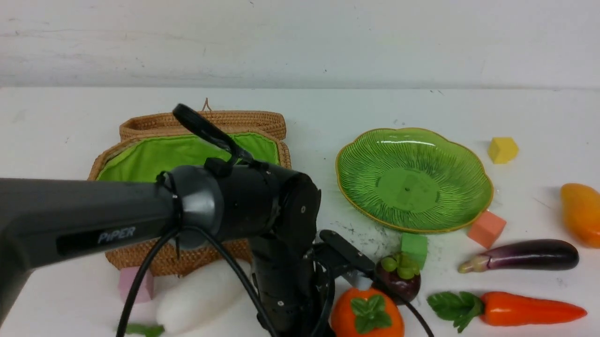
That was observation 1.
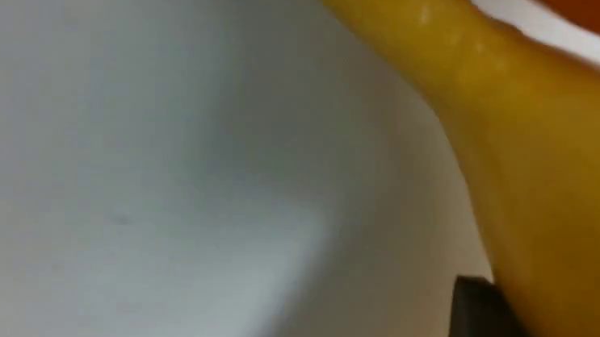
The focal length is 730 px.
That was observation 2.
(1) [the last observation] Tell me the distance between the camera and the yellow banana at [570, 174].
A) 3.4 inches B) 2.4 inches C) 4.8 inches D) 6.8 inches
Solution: A)
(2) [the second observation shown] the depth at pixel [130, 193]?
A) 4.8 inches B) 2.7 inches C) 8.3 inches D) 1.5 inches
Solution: A)
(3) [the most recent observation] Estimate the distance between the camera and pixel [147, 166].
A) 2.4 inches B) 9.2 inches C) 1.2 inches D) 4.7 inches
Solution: D)
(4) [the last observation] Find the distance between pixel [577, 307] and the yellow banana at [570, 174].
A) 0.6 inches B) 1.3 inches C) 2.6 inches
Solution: A)
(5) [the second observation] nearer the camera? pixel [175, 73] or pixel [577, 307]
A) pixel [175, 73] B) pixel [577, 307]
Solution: B)
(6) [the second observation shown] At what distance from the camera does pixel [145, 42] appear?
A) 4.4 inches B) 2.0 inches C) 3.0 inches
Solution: A)
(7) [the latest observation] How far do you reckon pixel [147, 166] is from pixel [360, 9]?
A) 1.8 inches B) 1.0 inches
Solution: A)
